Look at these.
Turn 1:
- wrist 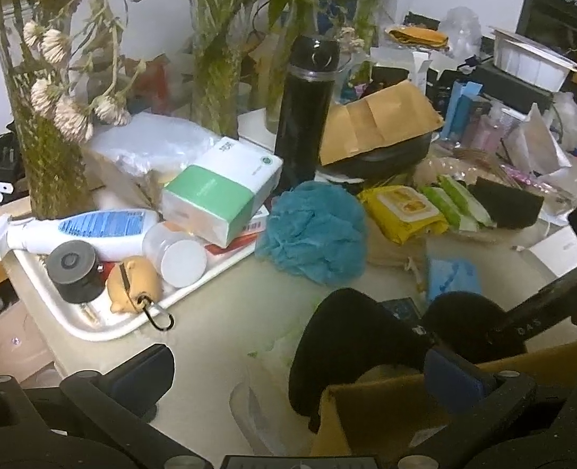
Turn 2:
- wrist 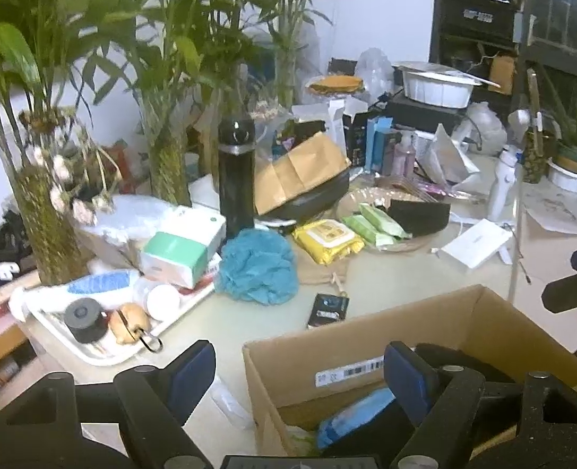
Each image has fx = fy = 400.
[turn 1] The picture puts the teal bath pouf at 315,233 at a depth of 40.9 cm.
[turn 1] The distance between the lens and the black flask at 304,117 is 49.6 cm.
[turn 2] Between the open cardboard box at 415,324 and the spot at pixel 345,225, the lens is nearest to the open cardboard box at 415,324.
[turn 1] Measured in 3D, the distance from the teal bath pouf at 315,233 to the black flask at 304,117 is 17.5 cm.
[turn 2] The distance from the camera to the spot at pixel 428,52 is 143.4 cm.
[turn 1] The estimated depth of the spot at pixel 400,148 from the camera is 61.8 cm.
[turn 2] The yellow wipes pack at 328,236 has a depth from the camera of 69.5 cm.
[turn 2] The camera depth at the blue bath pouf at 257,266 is 56.1 cm.
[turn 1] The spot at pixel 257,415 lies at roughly 31.0 cm from the camera.
